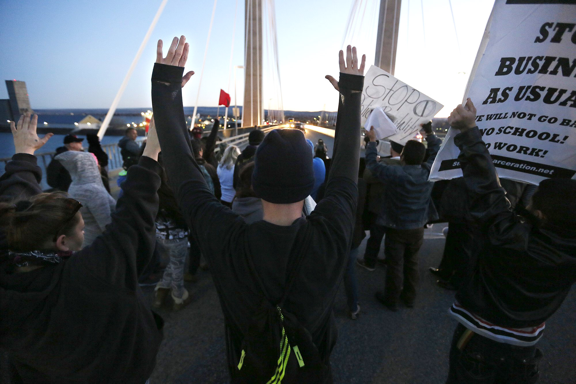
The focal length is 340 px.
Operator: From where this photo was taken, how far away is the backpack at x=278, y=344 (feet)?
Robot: 3.2 feet
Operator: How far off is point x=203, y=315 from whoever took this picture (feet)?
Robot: 8.5 feet
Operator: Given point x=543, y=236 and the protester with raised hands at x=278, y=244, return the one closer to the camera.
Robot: the protester with raised hands at x=278, y=244
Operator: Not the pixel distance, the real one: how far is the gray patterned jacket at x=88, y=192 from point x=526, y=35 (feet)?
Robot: 9.0 feet
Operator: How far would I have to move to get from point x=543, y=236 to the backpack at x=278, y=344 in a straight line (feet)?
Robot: 3.7 feet
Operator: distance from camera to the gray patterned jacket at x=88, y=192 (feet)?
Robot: 7.9 feet
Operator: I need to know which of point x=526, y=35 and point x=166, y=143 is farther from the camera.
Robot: point x=526, y=35
